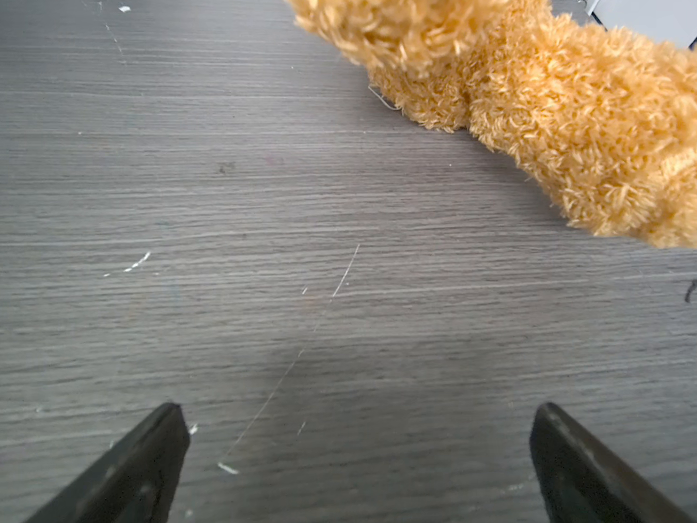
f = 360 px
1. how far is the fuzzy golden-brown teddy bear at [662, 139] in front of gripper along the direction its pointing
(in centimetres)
Approx. 5.6 centimetres
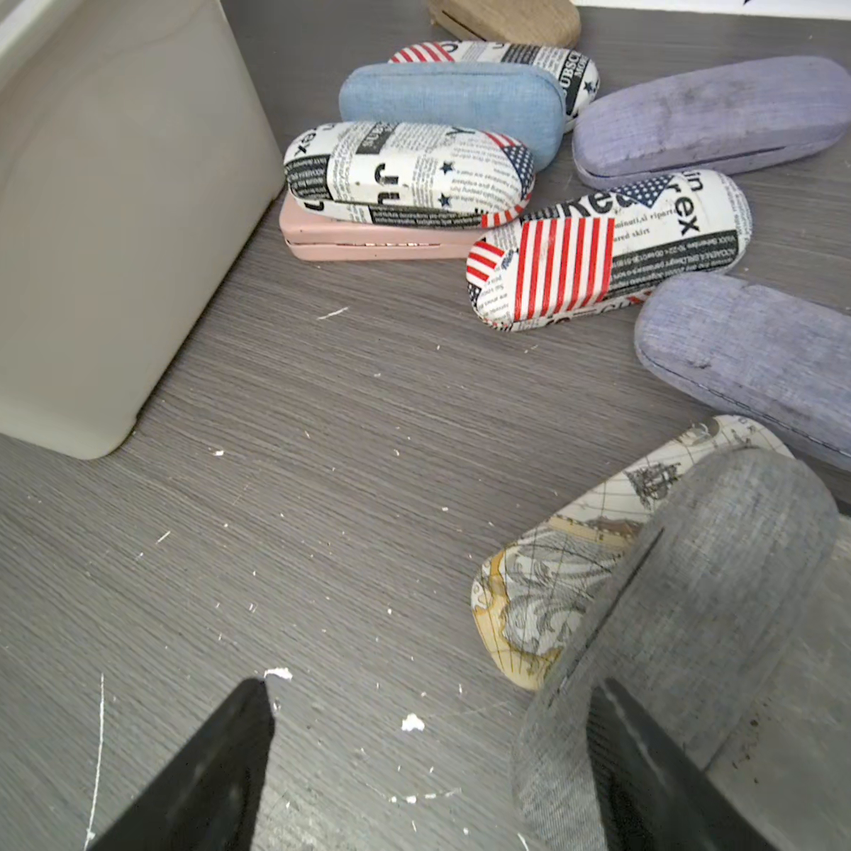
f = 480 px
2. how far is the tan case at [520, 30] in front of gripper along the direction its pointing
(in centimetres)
Approx. 37.5 centimetres
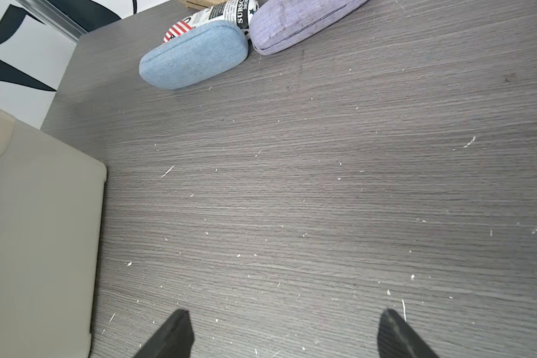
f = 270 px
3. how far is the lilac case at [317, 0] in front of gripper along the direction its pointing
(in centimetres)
Approx. 28.5 centimetres
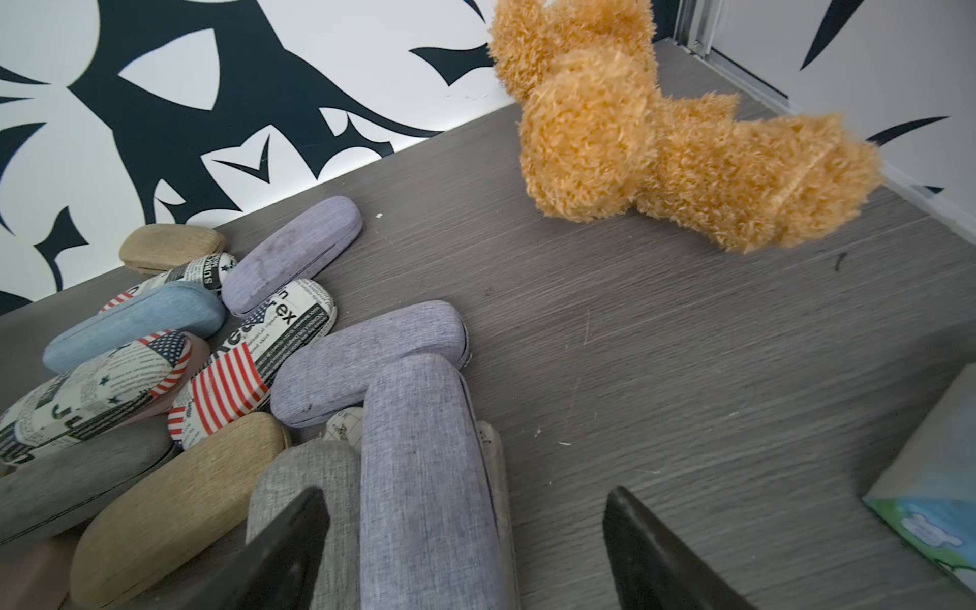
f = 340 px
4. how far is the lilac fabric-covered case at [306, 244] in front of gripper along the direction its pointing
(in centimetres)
Approx. 26.6 centimetres
